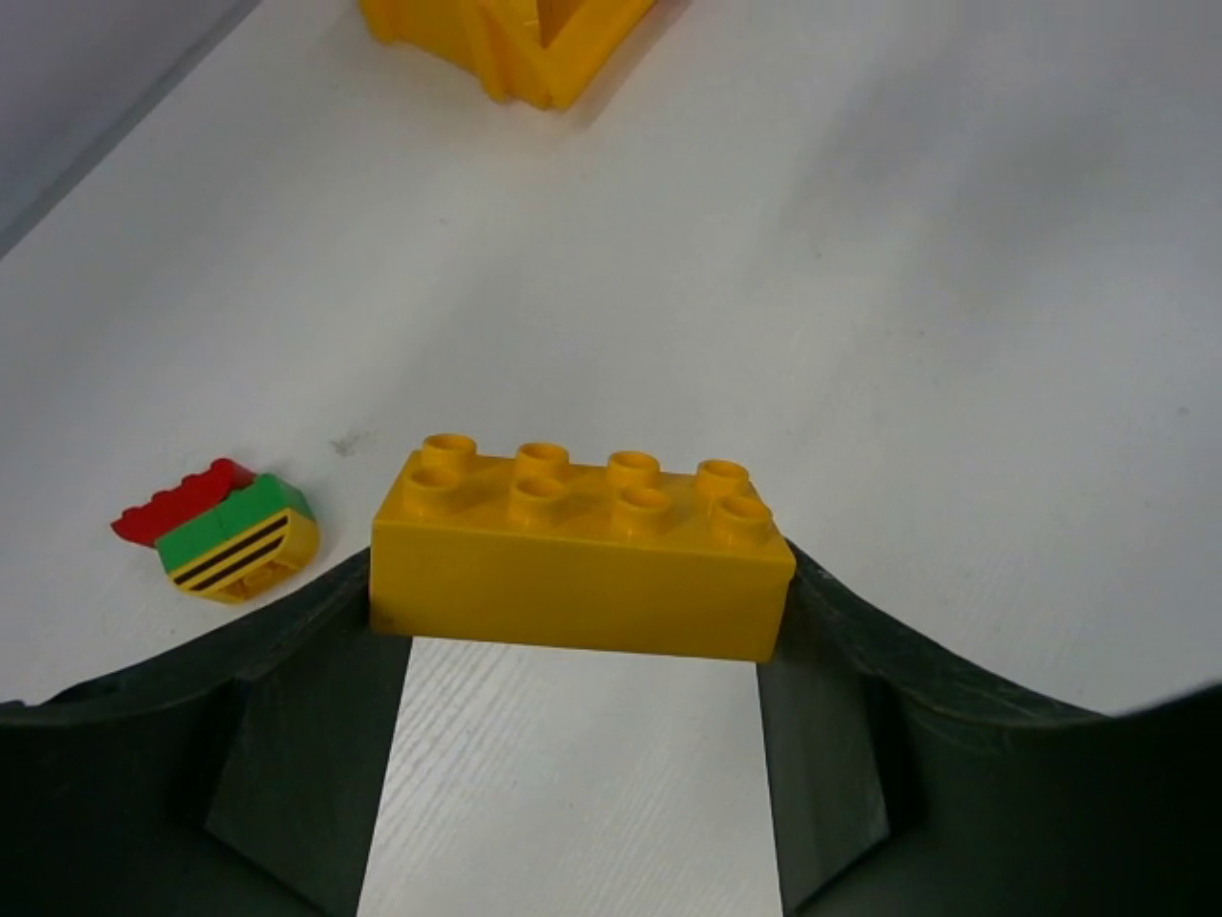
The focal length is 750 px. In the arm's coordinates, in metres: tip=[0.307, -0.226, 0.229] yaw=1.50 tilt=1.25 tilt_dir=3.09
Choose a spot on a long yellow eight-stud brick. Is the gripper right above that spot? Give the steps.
Long yellow eight-stud brick: pixel (583, 554)
Where the gripper would land: (575, 554)
Error right in the picture ≈ 0.005 m
Error up in the picture ≈ -0.010 m
Picture right, in the arm's axes = (cos(yaw), sin(yaw)) = (cos(1.50), sin(1.50)) = (0.071, 0.997)
Picture up, in the arm's axes = (-sin(yaw), cos(yaw)) = (-0.997, 0.071)
Move = error right × picture right + error up × picture up = 0.005 × (0.071, 0.997) + (-0.010) × (-0.997, 0.071) = (0.010, 0.004) m
Goal = tip + move = (0.307, -0.226) + (0.010, 0.004) = (0.317, -0.222) m
Length of the move = √(0.010² + 0.004²) = 0.011 m
Lined up (within 0.02 m)? 0.011 < 0.02, so yes
